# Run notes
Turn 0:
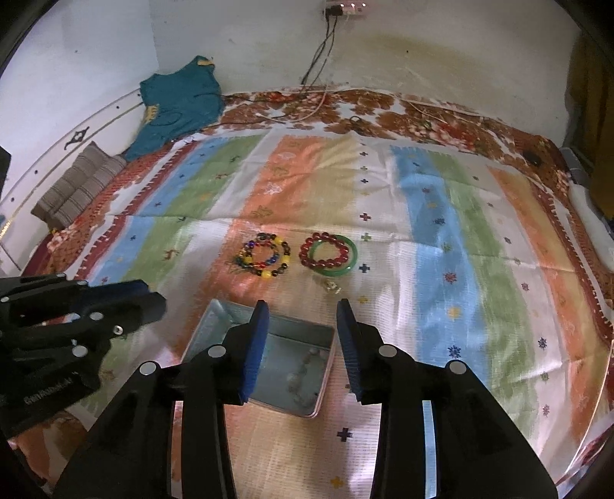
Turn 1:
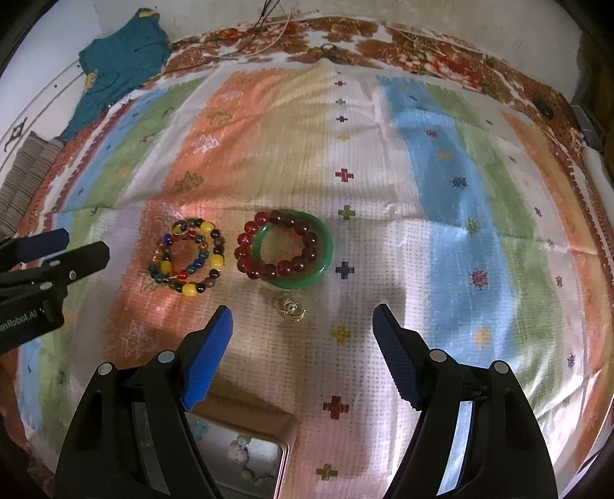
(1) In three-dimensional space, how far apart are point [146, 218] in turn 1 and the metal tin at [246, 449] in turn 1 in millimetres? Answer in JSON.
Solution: {"result_mm": 256}
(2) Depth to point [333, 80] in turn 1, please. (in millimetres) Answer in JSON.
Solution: {"result_mm": 340}
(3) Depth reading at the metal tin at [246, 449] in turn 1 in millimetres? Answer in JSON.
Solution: {"result_mm": 133}
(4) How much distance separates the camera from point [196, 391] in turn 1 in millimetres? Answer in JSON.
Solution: {"result_mm": 68}
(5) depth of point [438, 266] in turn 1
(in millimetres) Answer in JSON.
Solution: {"result_mm": 195}
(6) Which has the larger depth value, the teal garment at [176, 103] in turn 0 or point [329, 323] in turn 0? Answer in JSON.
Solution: {"result": "teal garment at [176, 103] in turn 0"}
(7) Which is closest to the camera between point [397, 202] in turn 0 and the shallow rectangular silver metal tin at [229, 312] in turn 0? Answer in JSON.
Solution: {"result": "shallow rectangular silver metal tin at [229, 312] in turn 0"}
